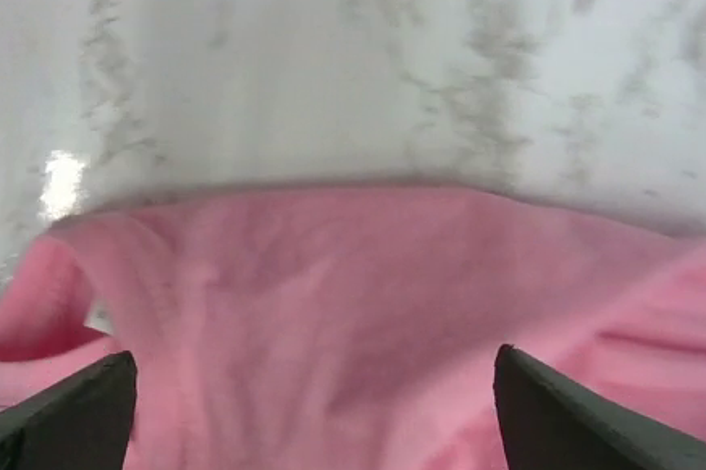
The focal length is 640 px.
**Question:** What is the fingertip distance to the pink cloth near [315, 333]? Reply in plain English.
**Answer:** It's 0.096 metres.

